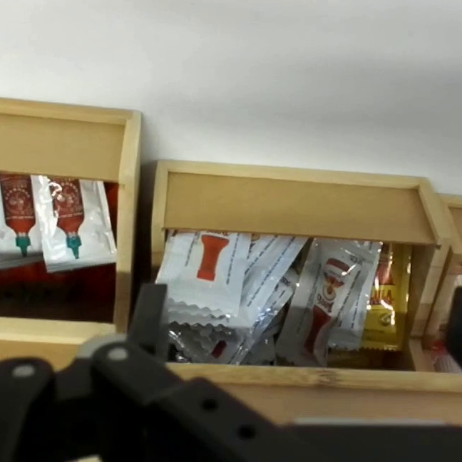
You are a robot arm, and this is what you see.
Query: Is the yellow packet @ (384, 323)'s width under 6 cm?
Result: yep
